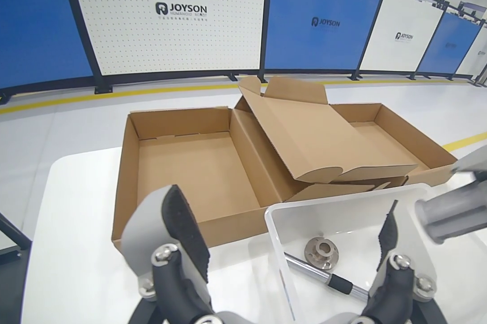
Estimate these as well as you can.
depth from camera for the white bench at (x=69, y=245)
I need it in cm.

32.0 centimeters

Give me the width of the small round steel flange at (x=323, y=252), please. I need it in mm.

56 millimeters

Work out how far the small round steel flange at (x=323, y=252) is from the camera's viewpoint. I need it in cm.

34.4 centimeters

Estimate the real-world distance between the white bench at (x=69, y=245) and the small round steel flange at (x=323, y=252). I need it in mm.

405 millimeters

